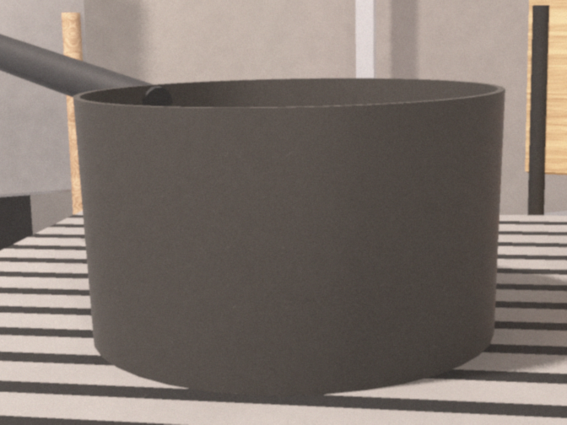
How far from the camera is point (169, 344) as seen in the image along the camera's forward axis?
0.42m

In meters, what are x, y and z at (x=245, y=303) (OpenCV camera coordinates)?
(-0.015, 0.036, 0.399)

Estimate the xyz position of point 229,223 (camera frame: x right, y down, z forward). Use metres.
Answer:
(-0.021, 0.004, 0.393)

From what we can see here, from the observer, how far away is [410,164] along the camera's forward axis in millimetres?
397

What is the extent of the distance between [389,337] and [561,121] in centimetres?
138.5

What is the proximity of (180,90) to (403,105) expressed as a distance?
0.642 ft

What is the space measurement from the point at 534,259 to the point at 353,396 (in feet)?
0.85

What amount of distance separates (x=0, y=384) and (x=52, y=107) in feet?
3.80

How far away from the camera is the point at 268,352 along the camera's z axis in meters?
0.40

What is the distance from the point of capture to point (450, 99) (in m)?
0.40

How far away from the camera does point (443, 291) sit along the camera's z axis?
0.42 metres

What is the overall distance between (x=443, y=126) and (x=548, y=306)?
162 mm

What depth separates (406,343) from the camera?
41.2 cm

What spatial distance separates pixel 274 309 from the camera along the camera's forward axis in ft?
1.30

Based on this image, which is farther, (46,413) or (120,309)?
(120,309)

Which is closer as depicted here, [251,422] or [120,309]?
[251,422]

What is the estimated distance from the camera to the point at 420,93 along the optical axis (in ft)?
1.78

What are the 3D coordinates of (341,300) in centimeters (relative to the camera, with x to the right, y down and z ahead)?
(2.3, 3.5, 39.9)

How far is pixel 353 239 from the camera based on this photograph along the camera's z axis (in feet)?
1.29

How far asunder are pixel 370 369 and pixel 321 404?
0.03 meters
